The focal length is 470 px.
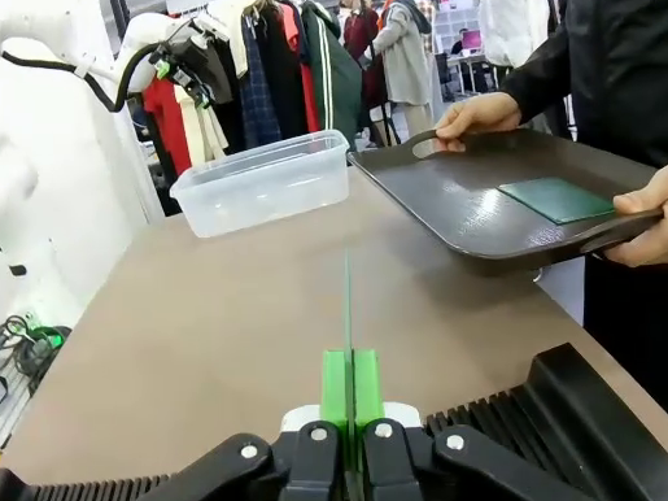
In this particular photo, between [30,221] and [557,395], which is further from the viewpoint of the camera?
[30,221]

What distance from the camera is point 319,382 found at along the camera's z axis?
1.266ft

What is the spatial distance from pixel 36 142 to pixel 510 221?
1964mm

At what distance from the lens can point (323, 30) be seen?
5.820ft

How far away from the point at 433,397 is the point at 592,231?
6.79 inches

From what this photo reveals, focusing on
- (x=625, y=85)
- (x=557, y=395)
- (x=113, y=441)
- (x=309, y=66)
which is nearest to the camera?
(x=557, y=395)

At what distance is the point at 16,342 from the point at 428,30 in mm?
3146

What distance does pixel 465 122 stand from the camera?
2.058 feet

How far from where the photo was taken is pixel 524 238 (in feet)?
1.26

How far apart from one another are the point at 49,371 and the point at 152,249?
1.229 feet

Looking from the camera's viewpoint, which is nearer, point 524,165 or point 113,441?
point 113,441

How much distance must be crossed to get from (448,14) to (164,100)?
6.75 m

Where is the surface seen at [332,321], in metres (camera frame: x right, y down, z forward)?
(-0.001, 0.072, 0.475)

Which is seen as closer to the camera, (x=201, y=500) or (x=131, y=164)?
(x=201, y=500)

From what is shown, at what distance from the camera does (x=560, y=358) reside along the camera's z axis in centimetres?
28.7

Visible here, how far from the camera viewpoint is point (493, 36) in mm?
2129

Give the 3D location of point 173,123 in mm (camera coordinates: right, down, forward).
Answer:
(-738, -577, 2007)

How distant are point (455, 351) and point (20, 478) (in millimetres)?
412

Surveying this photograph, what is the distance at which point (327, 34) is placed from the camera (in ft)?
5.85

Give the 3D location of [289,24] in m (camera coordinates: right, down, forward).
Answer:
(-0.185, -0.928, 1.764)

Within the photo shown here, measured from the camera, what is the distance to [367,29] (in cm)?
293.8

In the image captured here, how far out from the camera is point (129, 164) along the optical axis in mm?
2061

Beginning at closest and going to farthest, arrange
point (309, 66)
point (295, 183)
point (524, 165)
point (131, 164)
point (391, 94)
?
point (524, 165)
point (295, 183)
point (309, 66)
point (131, 164)
point (391, 94)
